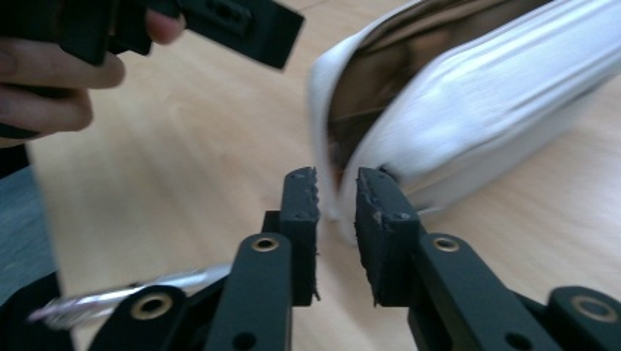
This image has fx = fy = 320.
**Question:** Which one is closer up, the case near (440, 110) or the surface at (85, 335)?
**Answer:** The case near (440, 110) is nearer the lens.

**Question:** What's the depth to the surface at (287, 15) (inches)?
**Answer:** It's about 4.7 in away.

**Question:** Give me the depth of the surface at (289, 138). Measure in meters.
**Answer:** 0.259 m or so.

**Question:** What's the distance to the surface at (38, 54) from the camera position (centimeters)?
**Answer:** Depth: 13.8 cm.

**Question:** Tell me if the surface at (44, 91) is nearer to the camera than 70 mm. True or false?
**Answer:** false

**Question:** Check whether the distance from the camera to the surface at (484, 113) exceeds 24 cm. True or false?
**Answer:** false

